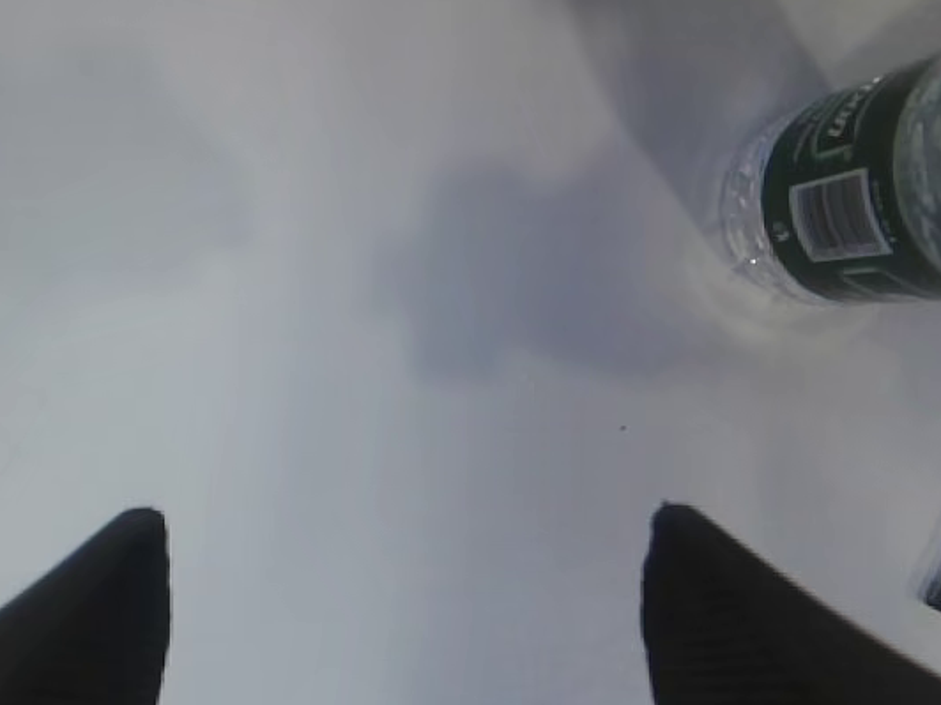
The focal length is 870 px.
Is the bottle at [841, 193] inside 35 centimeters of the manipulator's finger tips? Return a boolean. true
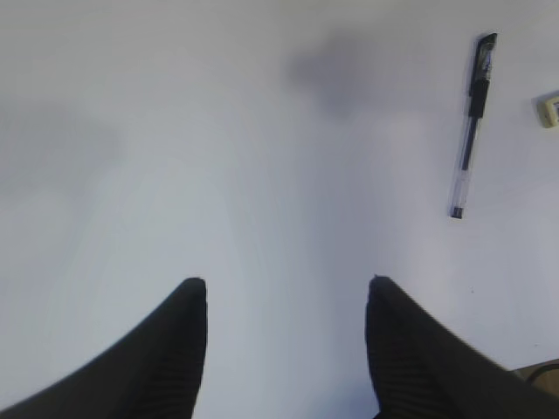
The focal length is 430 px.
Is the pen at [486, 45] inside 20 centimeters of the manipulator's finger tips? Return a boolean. false
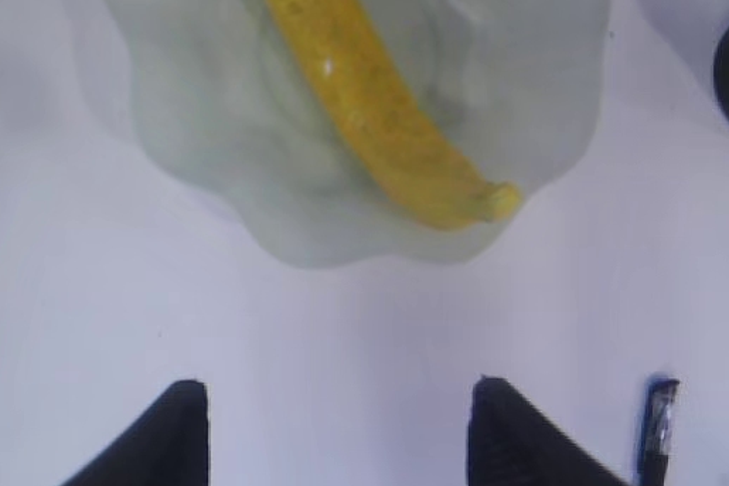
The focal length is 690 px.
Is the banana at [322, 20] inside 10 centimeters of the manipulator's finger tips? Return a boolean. false
